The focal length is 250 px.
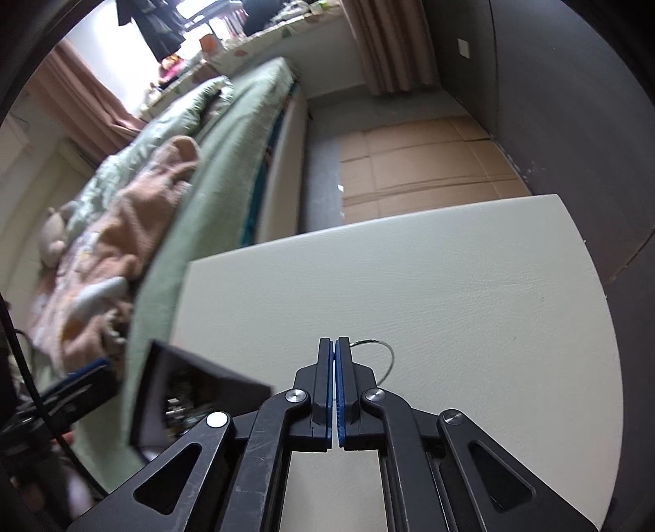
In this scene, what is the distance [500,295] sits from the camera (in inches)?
6.38

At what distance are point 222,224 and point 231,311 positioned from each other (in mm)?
225

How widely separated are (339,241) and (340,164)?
875 millimetres

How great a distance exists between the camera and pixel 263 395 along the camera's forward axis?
186mm

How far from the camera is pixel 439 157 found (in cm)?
82.4

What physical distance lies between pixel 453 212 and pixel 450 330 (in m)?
0.109

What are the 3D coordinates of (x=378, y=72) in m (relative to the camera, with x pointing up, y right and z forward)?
(1.107, 0.251, 0.977)

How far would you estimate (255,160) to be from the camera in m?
0.552

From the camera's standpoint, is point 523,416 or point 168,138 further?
point 168,138

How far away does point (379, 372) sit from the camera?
173 mm

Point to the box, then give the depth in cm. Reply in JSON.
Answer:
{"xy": [197, 389], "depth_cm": 18.7}

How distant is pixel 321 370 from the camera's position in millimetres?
96

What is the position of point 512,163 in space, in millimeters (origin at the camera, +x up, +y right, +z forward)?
(438, 671, 680)

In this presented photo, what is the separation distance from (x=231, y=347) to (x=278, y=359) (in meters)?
0.056

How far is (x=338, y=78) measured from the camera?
3.743 feet

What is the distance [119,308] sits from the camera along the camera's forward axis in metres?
0.284

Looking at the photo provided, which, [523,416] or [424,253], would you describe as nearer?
[523,416]

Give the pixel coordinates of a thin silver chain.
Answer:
[392, 356]

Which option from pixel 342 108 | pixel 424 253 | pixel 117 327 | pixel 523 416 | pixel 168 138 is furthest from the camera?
pixel 342 108
